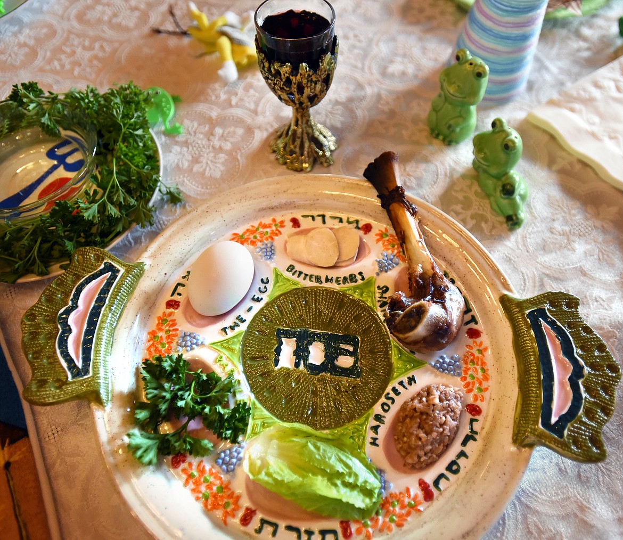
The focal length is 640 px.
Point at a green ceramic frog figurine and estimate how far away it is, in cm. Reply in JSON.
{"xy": [501, 171], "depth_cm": 50.0}
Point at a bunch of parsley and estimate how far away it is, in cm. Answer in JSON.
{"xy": [186, 404], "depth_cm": 40.3}
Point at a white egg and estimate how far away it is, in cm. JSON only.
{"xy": [220, 278], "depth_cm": 44.6}
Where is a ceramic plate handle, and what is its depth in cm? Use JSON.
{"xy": [76, 328], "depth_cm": 42.1}
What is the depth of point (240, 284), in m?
0.452
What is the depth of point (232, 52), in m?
0.612
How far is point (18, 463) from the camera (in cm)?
41.7
